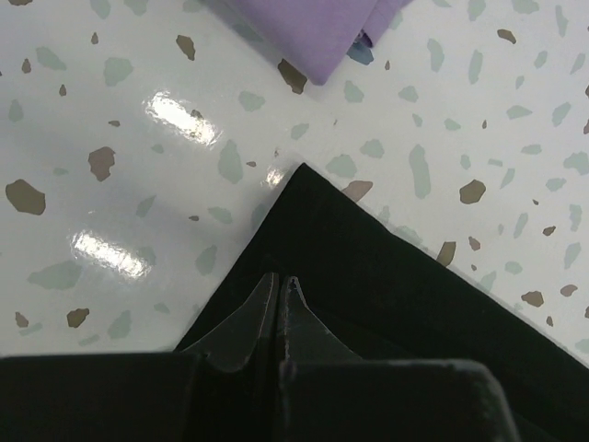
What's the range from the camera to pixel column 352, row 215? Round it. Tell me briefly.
Depth: 8 in.
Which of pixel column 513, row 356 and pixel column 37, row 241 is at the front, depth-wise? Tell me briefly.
Looks like pixel column 37, row 241.
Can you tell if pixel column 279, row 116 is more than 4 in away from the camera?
yes
